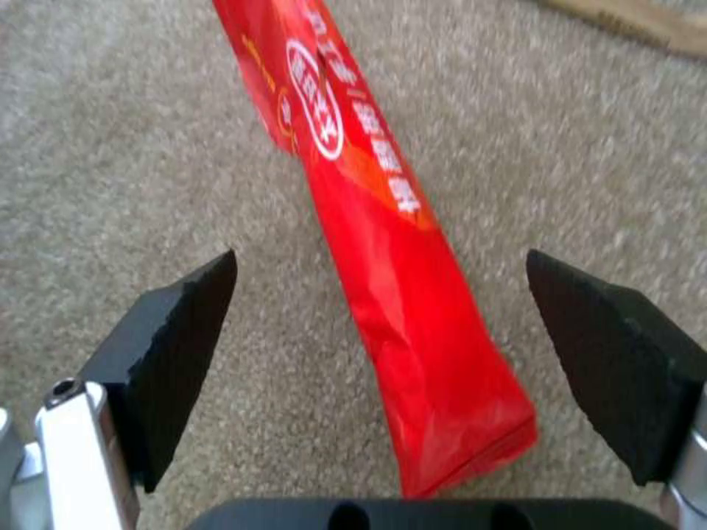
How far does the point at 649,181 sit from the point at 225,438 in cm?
20.0

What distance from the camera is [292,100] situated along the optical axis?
6.35 inches

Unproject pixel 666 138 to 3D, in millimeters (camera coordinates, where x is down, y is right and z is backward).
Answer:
(-44, 145, -164)

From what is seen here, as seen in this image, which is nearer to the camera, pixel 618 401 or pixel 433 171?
pixel 618 401

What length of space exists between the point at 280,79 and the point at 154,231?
0.267 ft

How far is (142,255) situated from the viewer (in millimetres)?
167

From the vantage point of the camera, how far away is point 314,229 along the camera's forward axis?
0.164 m

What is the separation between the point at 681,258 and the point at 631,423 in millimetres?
103

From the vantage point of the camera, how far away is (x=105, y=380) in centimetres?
7.2

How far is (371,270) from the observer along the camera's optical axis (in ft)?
0.425

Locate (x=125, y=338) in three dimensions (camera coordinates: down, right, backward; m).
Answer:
(0.012, -0.052, -0.081)

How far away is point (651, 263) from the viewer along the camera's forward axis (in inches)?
5.81

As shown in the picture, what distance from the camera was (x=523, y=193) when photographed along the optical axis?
161 millimetres

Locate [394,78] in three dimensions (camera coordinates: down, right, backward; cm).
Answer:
(-7.3, 2.1, -18.5)

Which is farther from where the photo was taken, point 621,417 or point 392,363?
point 392,363

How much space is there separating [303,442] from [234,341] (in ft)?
0.143

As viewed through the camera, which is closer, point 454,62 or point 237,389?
point 237,389

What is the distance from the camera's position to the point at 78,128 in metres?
0.191

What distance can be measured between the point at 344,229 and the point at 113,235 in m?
0.117

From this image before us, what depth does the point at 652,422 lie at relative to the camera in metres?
0.075

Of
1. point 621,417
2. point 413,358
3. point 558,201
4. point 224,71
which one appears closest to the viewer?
point 621,417

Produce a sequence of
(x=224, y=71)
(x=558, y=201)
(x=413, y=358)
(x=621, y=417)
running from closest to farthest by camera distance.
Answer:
(x=621, y=417)
(x=413, y=358)
(x=558, y=201)
(x=224, y=71)

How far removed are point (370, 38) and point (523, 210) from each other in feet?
0.348
